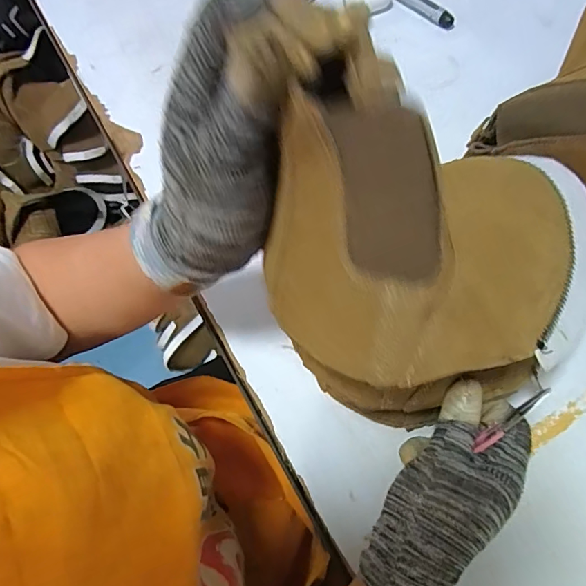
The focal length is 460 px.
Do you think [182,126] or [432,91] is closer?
[182,126]

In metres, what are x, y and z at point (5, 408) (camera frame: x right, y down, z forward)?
(-0.140, 0.057, 0.230)

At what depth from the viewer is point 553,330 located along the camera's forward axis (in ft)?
0.907

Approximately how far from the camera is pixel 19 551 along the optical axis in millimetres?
181

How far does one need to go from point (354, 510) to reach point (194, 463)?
11.9cm

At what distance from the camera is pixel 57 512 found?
203 millimetres

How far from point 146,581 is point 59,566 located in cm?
5.2

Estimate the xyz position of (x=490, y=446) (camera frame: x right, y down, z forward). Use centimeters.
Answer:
(12.1, 9.4, 27.0)

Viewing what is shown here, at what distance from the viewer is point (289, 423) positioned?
1.181ft

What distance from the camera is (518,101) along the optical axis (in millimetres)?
351

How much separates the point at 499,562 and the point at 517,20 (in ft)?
1.900

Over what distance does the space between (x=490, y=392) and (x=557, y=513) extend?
4.56 inches

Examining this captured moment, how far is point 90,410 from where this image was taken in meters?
0.270

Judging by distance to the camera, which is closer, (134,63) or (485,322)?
(485,322)

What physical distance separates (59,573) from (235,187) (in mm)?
181

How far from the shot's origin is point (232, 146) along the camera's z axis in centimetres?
20.9

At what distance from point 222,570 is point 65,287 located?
0.718 feet

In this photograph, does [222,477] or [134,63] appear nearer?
[222,477]

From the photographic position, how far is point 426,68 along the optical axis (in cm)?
53.0

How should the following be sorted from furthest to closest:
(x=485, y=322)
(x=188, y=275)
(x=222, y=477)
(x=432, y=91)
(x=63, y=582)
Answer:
1. (x=432, y=91)
2. (x=222, y=477)
3. (x=188, y=275)
4. (x=485, y=322)
5. (x=63, y=582)

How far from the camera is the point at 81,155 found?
1.228 metres

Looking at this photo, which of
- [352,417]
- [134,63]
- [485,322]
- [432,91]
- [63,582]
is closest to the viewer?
[63,582]

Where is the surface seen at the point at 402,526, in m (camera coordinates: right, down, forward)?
(0.060, 0.129, 0.242)
